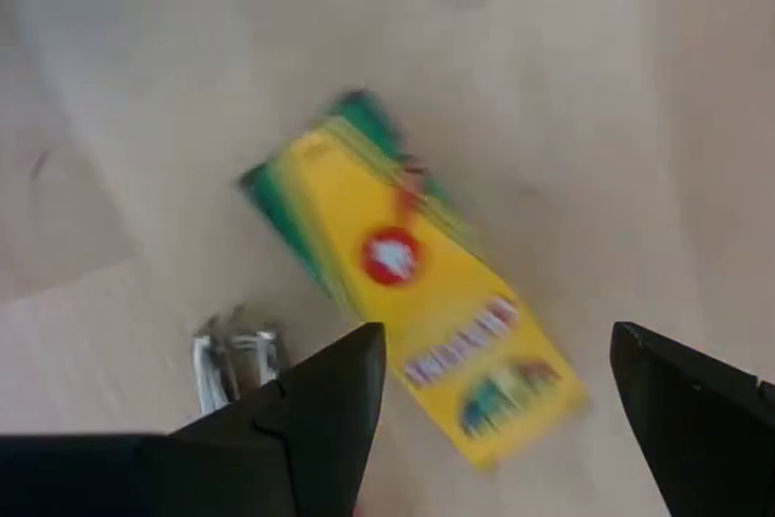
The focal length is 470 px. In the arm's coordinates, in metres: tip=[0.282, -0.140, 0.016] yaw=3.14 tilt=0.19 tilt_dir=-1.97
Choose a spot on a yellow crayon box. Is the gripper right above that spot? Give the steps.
Yellow crayon box: at (415, 338)
Spot straight below the gripper: (491, 324)
Offset right in the image ≈ -0.019 m
Offset up in the image ≈ -0.003 m
Image right, in the arm's axes = (cos(yaw), sin(yaw)) = (cos(3.14), sin(3.14)) = (-1.000, 0.002)
Image up, in the arm's axes = (-sin(yaw), cos(yaw)) = (-0.002, -1.000)
Move = offset right * image right + offset up * image up = -0.019 * (-1.000, 0.002) + (-0.003) * (-0.002, -1.000) = (0.019, 0.003) m
Target = tip + move = (0.282, -0.140) + (0.019, 0.003) = (0.301, -0.137) m
Distance to move = sqrt(0.019^2 + 0.003^2) = 0.019 m
Lined up (within 0.02 m)? 0.019 < 0.02, so yes
